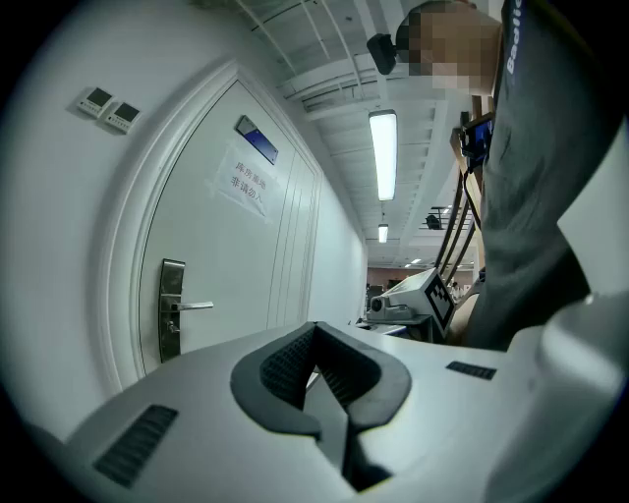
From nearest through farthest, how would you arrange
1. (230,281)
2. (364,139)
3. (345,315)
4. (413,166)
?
(230,281), (364,139), (413,166), (345,315)

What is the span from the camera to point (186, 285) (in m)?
0.388

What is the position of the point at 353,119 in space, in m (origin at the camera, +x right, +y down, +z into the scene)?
(0.366, -1.253, 1.112)

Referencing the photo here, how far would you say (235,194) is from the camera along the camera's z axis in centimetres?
55.5

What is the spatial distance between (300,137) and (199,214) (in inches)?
36.99

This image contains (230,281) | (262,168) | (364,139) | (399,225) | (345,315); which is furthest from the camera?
(399,225)

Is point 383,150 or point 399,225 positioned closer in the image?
point 383,150

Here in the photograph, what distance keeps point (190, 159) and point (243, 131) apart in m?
0.314

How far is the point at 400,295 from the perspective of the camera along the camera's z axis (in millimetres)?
165

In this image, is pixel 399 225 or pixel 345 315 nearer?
pixel 345 315

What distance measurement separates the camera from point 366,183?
2.006 meters

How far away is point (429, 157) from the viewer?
1235 millimetres

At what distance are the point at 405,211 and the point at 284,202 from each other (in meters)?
2.609

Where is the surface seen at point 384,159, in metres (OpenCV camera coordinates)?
(0.644, -0.843, 1.167)

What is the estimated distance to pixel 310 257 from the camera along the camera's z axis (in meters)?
1.115

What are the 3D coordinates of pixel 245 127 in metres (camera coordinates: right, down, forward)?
(-0.328, -0.586, 0.542)

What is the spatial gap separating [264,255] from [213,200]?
35.2 cm

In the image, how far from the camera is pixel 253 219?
2.135ft

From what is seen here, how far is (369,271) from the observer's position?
4.312 m

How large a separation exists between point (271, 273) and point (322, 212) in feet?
2.863

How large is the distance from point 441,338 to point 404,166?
2.100 meters

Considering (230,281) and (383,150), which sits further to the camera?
(383,150)

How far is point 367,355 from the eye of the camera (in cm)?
6.2
